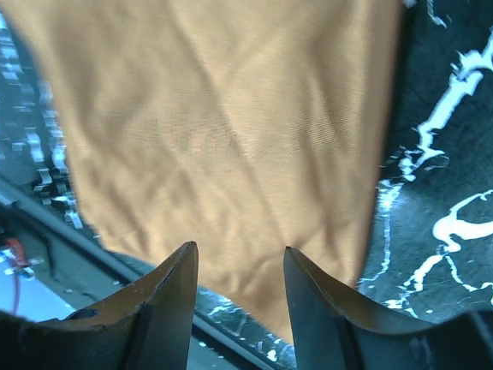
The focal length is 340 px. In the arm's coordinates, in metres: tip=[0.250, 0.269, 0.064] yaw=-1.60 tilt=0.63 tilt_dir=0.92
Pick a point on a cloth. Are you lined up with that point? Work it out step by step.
Cloth: at (240, 248)
Going straight down, the gripper lands at: (289, 199)
Gap right in the picture ≈ -0.034 m
Gap up in the picture ≈ -0.047 m
Picture right, in the arm's axes = (cos(yaw), sin(yaw)) = (cos(-1.60), sin(-1.60)) = (-0.029, -1.000)
Picture up, in the arm's axes = (-sin(yaw), cos(yaw)) = (1.000, -0.029)
Move = gap right * picture right + gap up * picture up = -0.034 * (-0.029, -1.000) + (-0.047) * (1.000, -0.029) = (-0.046, 0.035) m
Target = tip + move = (0.250, 0.269) + (-0.046, 0.035) = (0.204, 0.304) m
Distance to move = sqrt((-0.046)^2 + 0.035^2) = 0.058 m
Lined up (within 0.02 m)? 0.058 >= 0.02, so no
